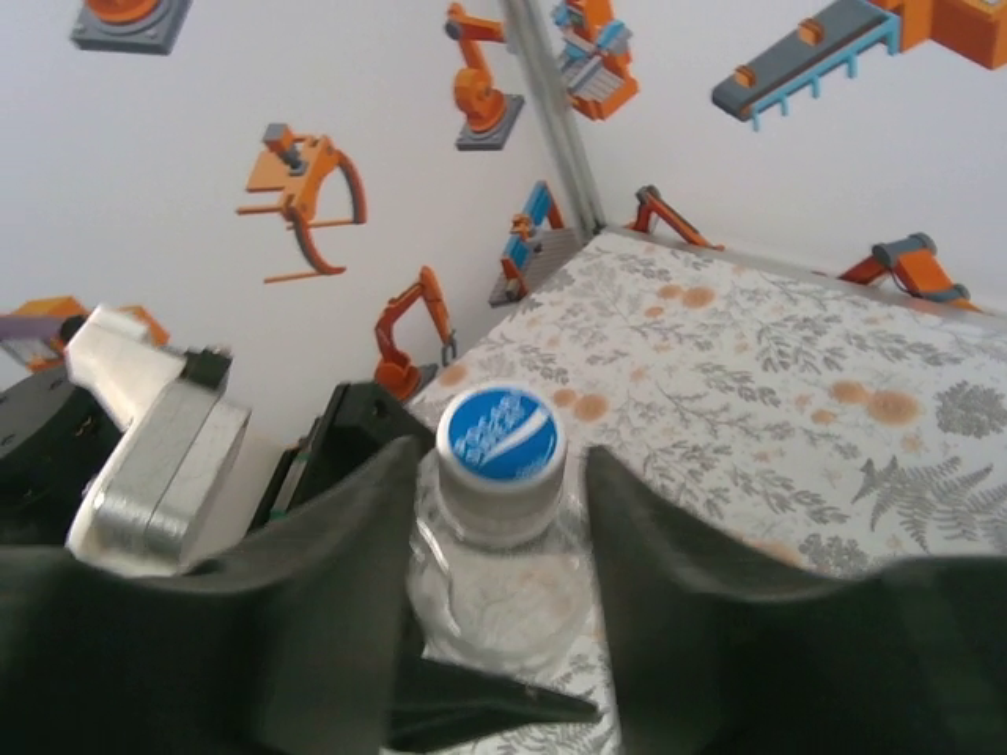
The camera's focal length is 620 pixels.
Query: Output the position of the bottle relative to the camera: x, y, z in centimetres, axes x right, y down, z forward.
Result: -0.2, 5.1, 16.1
